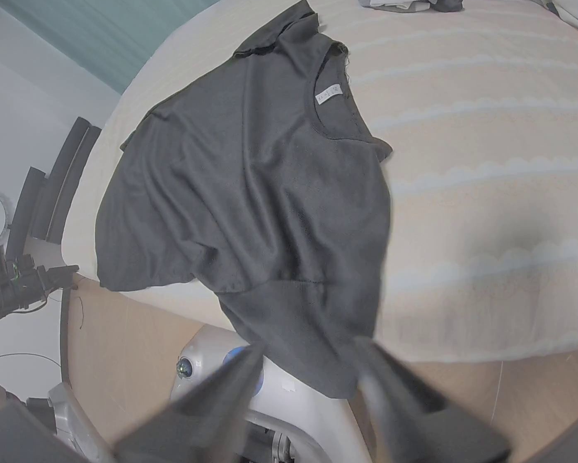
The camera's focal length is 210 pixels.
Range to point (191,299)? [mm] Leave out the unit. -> 231
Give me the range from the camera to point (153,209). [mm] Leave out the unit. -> 308
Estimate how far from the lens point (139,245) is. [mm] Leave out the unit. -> 300
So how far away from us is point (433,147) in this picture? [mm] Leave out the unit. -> 157
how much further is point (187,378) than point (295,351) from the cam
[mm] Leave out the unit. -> 247
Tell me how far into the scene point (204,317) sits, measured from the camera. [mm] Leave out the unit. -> 229
